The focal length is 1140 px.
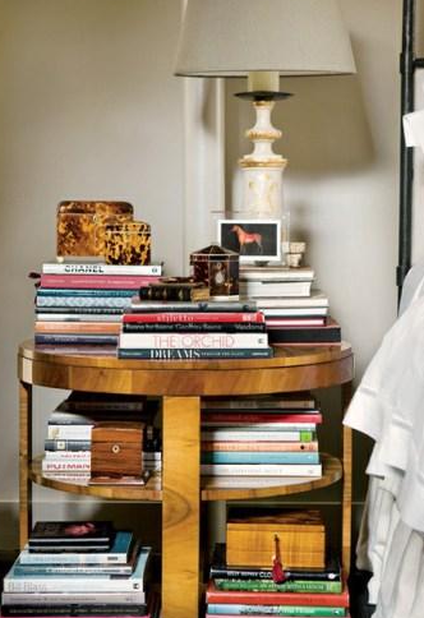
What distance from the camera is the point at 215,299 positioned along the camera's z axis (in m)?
2.24

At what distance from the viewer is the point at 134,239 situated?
92.3 inches

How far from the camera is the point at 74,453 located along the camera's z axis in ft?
7.47

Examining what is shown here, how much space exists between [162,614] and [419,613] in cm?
60

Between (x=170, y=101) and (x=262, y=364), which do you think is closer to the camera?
(x=262, y=364)

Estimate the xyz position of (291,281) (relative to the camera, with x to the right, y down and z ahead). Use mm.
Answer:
(161, -55, 2291)

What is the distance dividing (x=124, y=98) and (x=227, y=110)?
0.85 feet

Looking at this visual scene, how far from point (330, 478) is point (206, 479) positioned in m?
0.25

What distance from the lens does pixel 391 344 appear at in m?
2.02

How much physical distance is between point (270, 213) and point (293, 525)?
687mm

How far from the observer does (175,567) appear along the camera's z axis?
2.18 m

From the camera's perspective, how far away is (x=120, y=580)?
2207 mm

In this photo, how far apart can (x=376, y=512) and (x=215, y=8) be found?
111cm

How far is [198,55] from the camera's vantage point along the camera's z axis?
7.73ft

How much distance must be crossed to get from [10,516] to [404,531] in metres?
1.29

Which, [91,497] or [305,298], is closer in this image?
[305,298]

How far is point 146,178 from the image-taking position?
2.86 meters

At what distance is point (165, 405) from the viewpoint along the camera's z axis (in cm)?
213

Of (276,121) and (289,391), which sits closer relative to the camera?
(289,391)

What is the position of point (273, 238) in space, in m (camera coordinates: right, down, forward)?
(0.13, -0.15, 2.40)

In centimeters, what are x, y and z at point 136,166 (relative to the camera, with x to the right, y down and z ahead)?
(-19, -36, 286)
